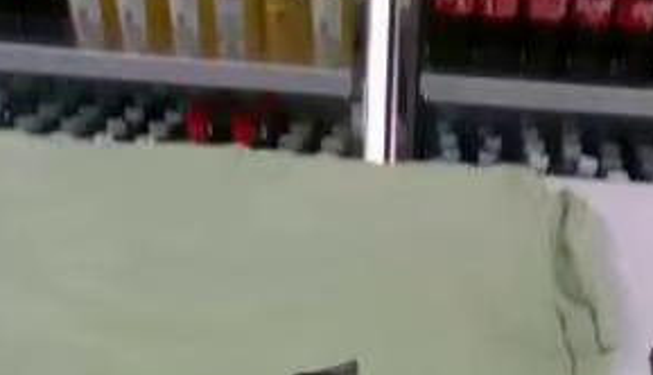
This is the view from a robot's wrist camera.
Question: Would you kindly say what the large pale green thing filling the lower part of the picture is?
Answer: A piece of fabric

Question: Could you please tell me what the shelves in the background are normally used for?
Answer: They are normally used for storing or displaying items.

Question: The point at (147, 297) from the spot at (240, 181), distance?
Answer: 167 mm

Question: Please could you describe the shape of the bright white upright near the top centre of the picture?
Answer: It is a long, narrow, straight strip.

